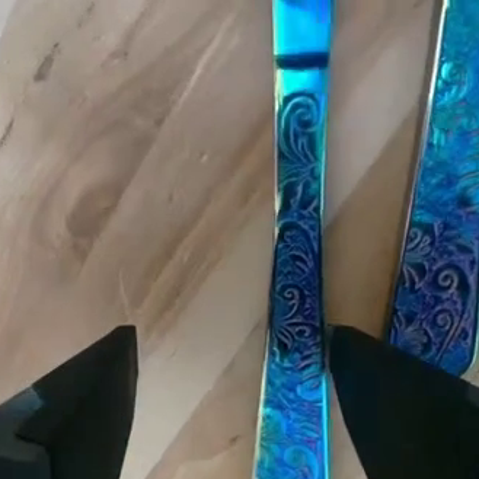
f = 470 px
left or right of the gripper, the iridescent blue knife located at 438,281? Right.
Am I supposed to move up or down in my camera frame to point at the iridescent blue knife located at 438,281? Go up to aim at the iridescent blue knife located at 438,281.
